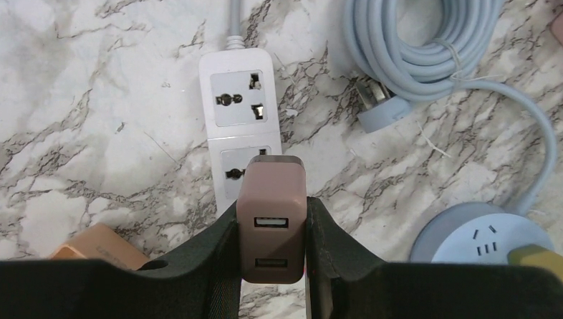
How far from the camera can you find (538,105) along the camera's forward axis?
9.59 inches

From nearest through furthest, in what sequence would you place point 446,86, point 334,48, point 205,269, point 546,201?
point 205,269 < point 446,86 < point 334,48 < point 546,201

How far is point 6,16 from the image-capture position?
0.723ft

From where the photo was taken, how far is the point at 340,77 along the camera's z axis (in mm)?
234

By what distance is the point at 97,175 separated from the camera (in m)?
0.236

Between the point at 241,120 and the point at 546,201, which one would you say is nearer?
the point at 241,120

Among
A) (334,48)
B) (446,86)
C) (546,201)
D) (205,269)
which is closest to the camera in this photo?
(205,269)

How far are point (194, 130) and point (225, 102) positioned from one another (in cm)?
4.5

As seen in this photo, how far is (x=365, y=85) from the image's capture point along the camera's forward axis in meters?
0.235

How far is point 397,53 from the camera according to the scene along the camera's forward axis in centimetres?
18.5

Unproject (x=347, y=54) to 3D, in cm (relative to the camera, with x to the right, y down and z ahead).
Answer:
(5.0, -7.8, 23.2)

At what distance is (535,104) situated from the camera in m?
0.231

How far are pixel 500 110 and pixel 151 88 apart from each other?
0.271 meters

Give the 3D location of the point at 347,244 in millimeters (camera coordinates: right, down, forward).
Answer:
(19, 24, 88)

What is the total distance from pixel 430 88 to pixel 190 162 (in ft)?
0.581

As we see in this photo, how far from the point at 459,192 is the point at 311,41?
17.0 cm

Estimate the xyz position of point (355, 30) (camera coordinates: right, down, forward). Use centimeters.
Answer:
(4.9, -8.5, 20.4)

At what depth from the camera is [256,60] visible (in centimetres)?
20.1

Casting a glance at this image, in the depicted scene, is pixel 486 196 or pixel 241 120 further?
pixel 486 196

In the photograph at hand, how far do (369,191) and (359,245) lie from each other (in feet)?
0.543

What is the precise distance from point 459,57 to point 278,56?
0.400 feet

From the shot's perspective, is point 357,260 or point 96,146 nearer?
point 357,260

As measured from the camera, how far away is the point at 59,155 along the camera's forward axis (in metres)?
0.233
